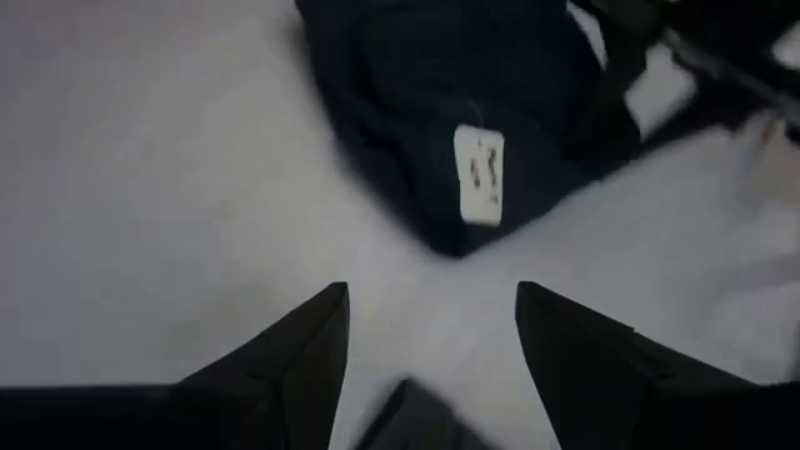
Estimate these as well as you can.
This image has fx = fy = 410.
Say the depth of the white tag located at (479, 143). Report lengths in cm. Roughly 23.8 centimeters from the viewpoint.
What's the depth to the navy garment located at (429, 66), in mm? About 240 millimeters.
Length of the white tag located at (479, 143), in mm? Looks like 56 millimeters.
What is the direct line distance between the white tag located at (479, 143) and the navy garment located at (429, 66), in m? About 0.054 meters, straight-line.
